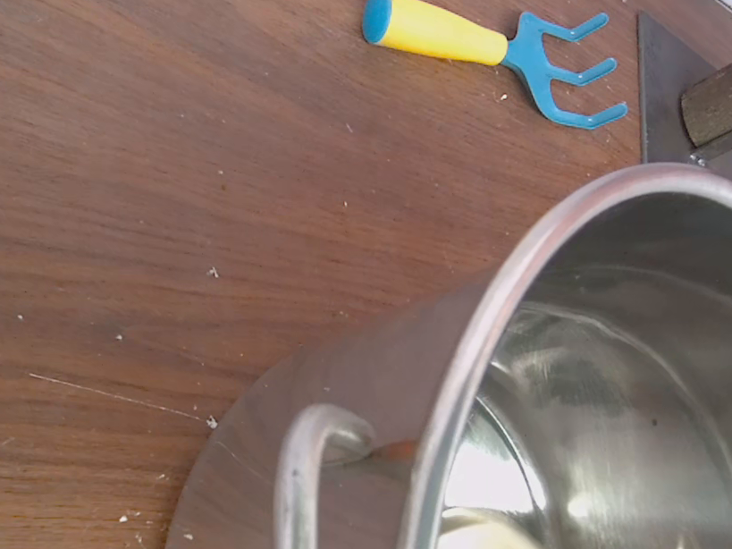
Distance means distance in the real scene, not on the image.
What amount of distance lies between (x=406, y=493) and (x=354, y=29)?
1.060 ft

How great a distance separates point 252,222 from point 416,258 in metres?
0.106

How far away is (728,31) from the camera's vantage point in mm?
692

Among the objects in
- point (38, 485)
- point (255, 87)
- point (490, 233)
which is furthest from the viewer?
point (490, 233)

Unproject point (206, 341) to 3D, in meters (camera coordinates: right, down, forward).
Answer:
(-0.077, 0.031, 0.280)

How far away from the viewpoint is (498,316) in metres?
0.134

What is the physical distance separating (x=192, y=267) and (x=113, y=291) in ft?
0.131

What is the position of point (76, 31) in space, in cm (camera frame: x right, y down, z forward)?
(-13.7, -10.4, 28.8)

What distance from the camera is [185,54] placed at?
0.318m

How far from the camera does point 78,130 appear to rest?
0.275 m

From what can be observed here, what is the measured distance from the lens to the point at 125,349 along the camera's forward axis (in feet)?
0.843

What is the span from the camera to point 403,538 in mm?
110

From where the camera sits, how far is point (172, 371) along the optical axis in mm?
267

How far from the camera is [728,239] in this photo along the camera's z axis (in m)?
0.214

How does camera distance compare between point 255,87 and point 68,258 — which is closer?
point 68,258

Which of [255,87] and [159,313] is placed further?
[255,87]

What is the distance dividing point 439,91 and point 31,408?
30.5 cm

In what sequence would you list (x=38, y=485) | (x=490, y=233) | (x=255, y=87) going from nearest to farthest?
(x=38, y=485)
(x=255, y=87)
(x=490, y=233)

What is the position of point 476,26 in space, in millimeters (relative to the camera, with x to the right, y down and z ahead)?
(66, -142, 425)

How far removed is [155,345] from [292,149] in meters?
0.130

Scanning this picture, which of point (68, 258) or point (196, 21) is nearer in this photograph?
point (68, 258)

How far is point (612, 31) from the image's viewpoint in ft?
1.839

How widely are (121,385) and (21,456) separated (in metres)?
0.049
